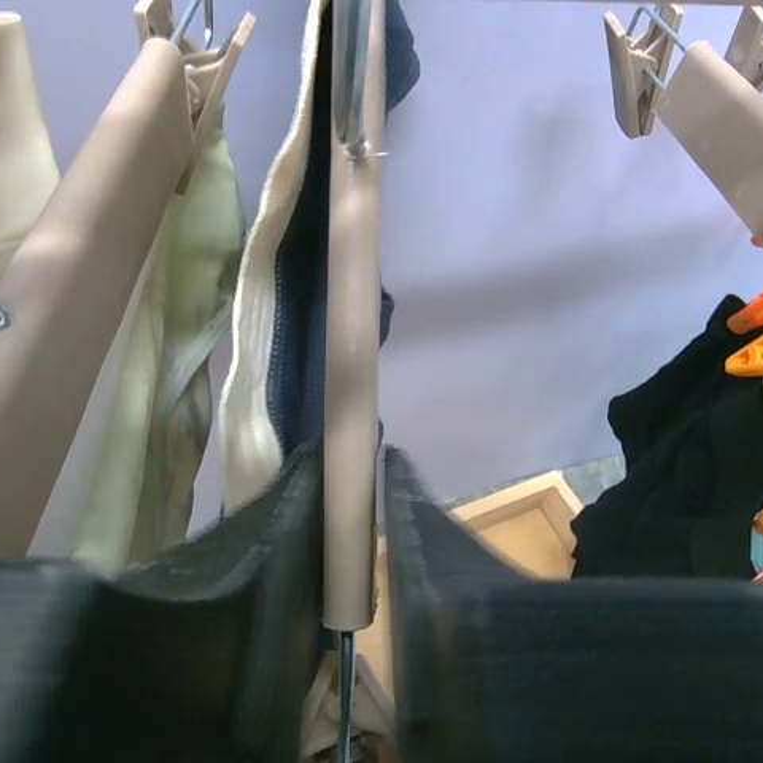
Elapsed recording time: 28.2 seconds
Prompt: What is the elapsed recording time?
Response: 28.2 seconds

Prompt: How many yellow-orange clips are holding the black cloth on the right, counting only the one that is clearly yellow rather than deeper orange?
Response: There is one clearly yellow clip.

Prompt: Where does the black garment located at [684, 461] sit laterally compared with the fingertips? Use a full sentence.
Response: The off-center distance of the black garment located at [684, 461] from the gripper centerline is 213 mm to the right.

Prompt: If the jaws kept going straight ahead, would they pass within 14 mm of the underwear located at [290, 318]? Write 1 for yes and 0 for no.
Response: 0

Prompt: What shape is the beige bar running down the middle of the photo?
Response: It is a long, straight, narrow bar.

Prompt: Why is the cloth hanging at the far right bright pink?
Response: The cloth hanging at the far right is not pink; it is black.

